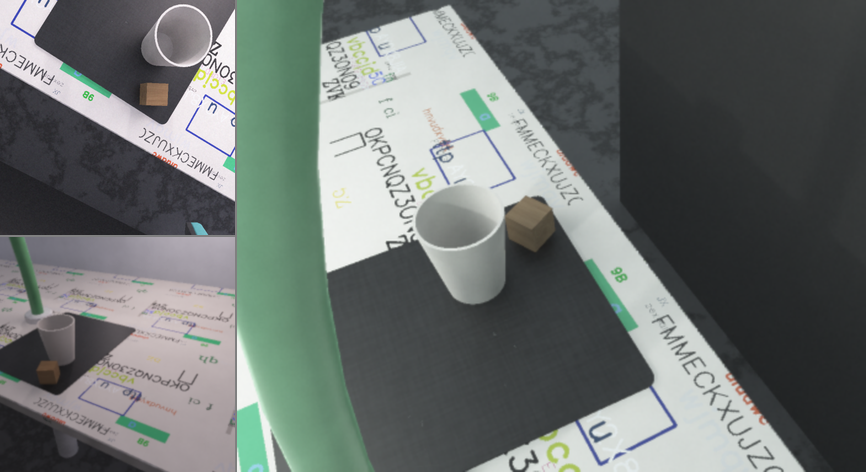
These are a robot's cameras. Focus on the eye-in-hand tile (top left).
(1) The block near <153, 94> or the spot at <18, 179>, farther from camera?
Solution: the spot at <18, 179>
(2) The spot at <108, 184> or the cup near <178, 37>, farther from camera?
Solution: the spot at <108, 184>
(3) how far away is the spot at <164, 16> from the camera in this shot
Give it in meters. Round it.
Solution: 0.41 m
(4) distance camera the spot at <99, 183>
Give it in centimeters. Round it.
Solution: 119 cm
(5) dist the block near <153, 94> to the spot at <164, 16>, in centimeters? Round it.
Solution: 13 cm
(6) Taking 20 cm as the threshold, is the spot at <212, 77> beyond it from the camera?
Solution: yes
